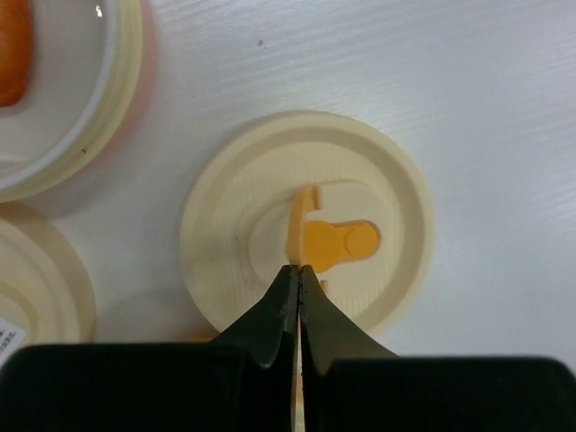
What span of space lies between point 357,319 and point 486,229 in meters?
0.083

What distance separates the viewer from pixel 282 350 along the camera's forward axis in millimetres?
75

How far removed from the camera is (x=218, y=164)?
7.01 inches

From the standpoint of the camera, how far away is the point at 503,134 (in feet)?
0.652

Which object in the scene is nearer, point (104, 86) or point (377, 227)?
point (104, 86)

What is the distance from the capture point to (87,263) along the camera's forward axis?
18.7 centimetres

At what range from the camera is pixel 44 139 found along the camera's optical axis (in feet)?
0.521

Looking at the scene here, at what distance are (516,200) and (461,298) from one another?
0.060 metres

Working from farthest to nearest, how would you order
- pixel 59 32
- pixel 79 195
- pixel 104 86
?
pixel 79 195
pixel 59 32
pixel 104 86

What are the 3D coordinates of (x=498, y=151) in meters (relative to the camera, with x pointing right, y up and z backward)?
(0.106, 0.033, -0.200)

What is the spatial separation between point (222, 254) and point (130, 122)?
0.070m

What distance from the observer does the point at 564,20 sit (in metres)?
0.190

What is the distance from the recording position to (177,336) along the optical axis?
0.200 m

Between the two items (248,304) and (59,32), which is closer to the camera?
(59,32)

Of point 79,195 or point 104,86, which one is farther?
point 79,195

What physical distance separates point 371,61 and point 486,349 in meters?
0.171

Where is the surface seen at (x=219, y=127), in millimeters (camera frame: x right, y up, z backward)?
(-30, 39, -180)

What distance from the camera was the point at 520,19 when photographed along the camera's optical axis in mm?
187

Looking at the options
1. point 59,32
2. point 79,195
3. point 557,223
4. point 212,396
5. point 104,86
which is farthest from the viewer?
point 557,223

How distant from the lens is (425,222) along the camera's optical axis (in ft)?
0.625

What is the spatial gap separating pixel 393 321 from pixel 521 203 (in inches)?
3.64

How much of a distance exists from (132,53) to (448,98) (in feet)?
0.462

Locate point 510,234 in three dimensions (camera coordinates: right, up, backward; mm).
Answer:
(119, -10, -212)
